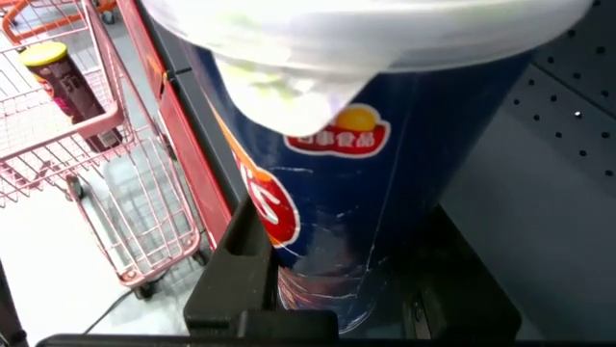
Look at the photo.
depth from camera for point (154, 187)
(Unit: meters) A rough figure will do.
Answer:
1.26 m
How much further from the lens than point (485, 213) is the maroon can at (63, 82), in meters? A rough figure will do.
Answer:
0.29 m
Quick check: how far is the maroon can at (63, 82) from point (154, 187), in meters? A rough figure will do.
Answer:
0.77 m
Depth reading at point (587, 31), in meters? A rough figure will do.
Answer:
0.25 m
Which is further into the scene, point (68, 323) or point (595, 44)?
Answer:
Point (68, 323)
